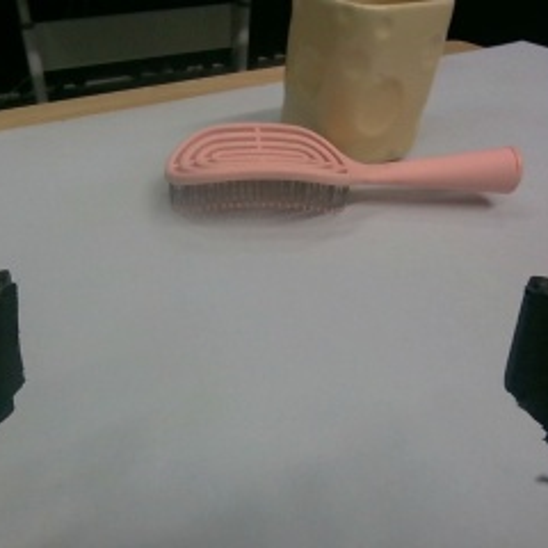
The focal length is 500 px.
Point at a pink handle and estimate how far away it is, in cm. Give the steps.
Location: (487, 170)
Edges: (383, 184), (522, 168)
Size in pixels = √((522 - 383)² + (184 - 168)²) = 140 px
Physical size ≈ 8.5 cm
Depth = focal length × physical size / size in pixels = 500 × 8.5 / 140 = 30.4 cm
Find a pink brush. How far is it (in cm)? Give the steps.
Location: (245, 165)
Edges: (167, 167), (521, 167)
Size in pixels = 521 - 167 = 354 px
Physical size ≈ 22.0 cm
Depth = focal length × physical size / size in pixels = 500 × 22.0 / 354 = 31.1 cm
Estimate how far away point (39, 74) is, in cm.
156.2
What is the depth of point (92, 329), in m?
0.236
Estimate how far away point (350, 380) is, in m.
0.217
